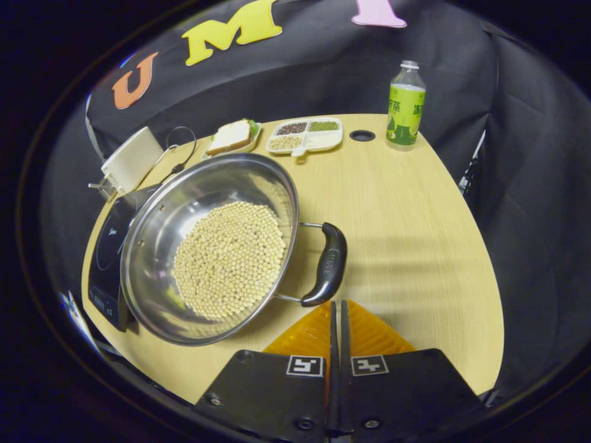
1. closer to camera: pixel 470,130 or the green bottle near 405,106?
green bottle near 405,106
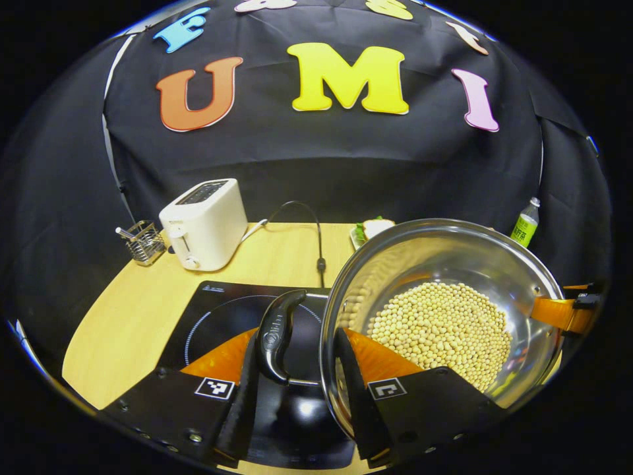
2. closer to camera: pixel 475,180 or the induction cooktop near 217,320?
induction cooktop near 217,320
